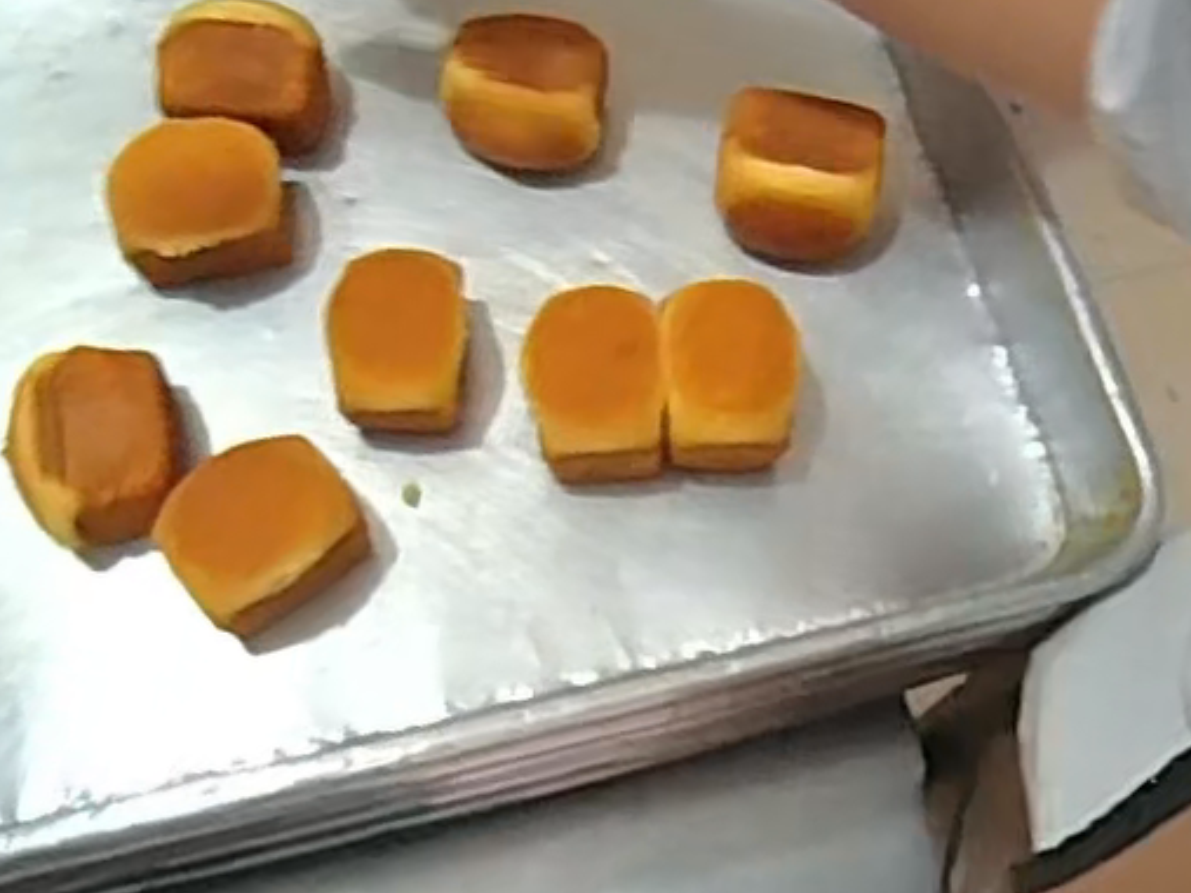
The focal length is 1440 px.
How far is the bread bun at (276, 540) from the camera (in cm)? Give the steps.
Edges: (178, 584), (343, 475)
Physical size ≈ 6.3 cm
Apparent size = √((343 - 178)² + (584 - 475)²) = 198 px
Depth = focal length × physical size / apparent size = 1440 × 6.3 / 198 = 45.8 cm
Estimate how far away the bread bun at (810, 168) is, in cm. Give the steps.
Edges: (801, 93), (801, 273)
Physical size ≈ 6.4 cm
Apparent size = 273 - 93 = 180 px
Depth = focal length × physical size / apparent size = 1440 × 6.4 / 180 = 51.2 cm
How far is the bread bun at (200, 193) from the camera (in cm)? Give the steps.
Edges: (105, 202), (294, 202)
Physical size ≈ 6.8 cm
Apparent size = 294 - 105 = 189 px
Depth = focal length × physical size / apparent size = 1440 × 6.8 / 189 = 51.8 cm
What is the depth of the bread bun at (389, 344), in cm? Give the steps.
Edges: (396, 247), (396, 442)
Physical size ≈ 6.6 cm
Apparent size = 442 - 247 = 195 px
Depth = focal length × physical size / apparent size = 1440 × 6.6 / 195 = 48.7 cm
